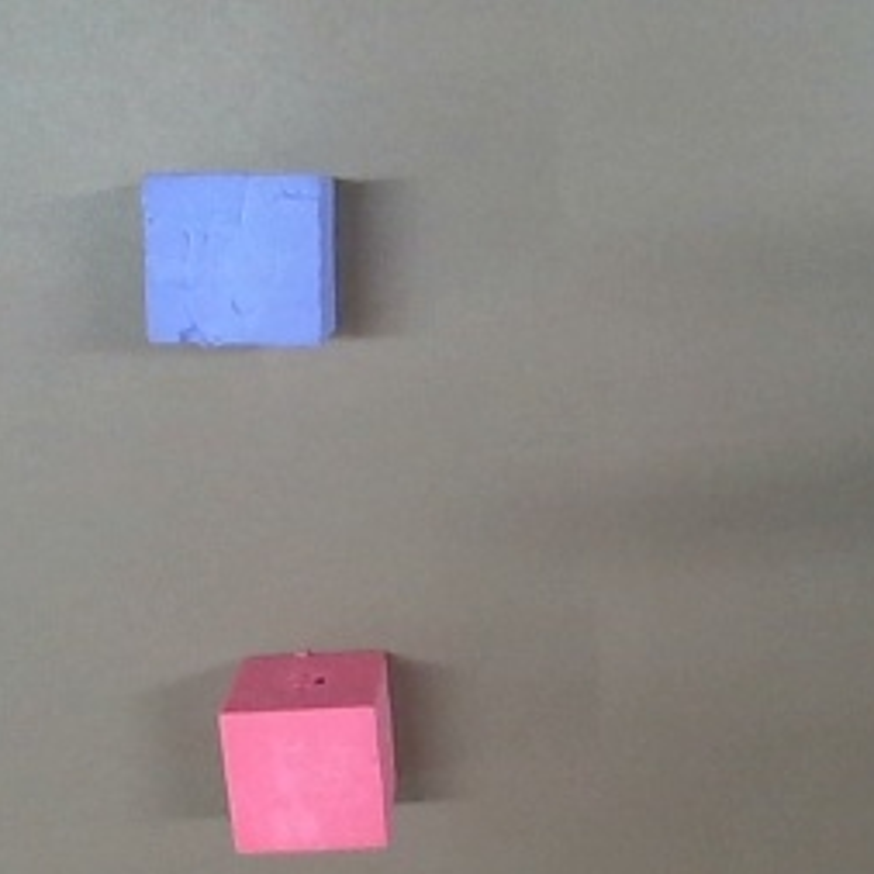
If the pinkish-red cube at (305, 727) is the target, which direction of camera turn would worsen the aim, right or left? right
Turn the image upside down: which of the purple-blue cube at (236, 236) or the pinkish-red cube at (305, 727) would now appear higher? the pinkish-red cube
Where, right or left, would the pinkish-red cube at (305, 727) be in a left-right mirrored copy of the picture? right
